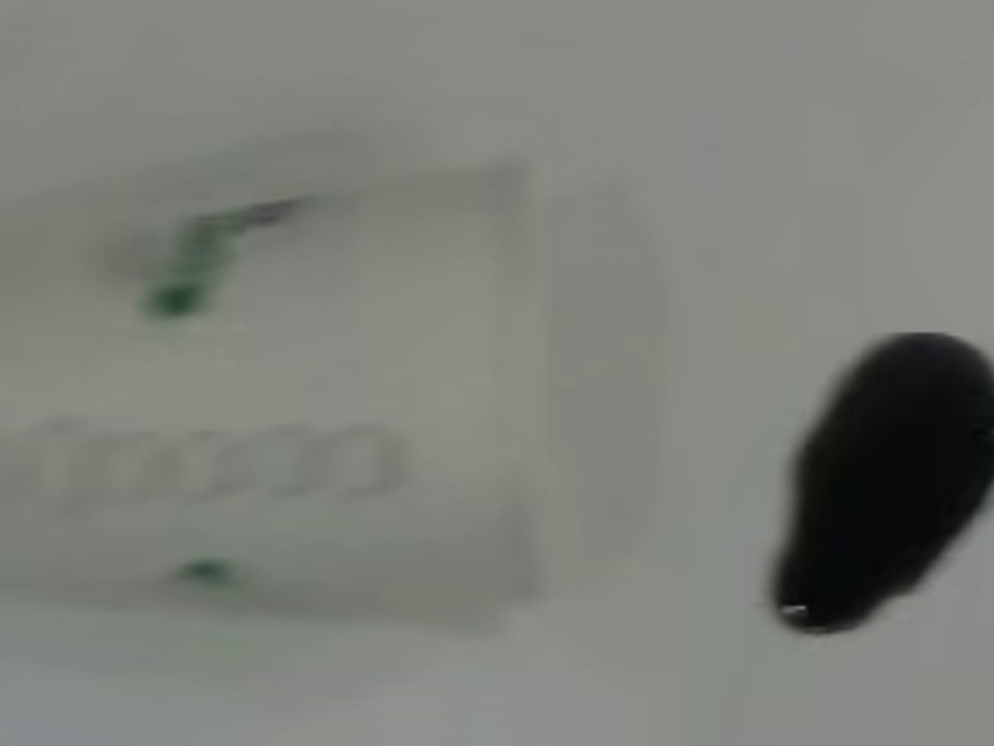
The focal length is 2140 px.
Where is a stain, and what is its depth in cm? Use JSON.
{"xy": [890, 485], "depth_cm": 46.0}
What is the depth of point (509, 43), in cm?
47.7
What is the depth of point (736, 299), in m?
0.467
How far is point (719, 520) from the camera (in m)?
0.455
